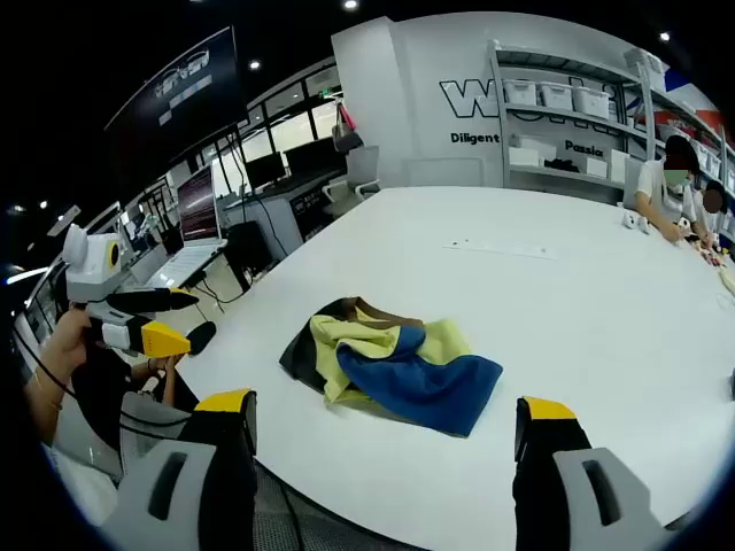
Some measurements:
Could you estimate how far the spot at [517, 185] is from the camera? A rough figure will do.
Around 2.09 m.
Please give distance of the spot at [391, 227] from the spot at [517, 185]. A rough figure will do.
Around 2.13 m.
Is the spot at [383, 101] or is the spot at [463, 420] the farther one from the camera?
The spot at [383, 101].
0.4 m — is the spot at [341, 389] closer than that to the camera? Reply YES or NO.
YES.
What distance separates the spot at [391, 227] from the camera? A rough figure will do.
Around 0.74 m.
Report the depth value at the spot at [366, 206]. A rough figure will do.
Around 1.00 m.
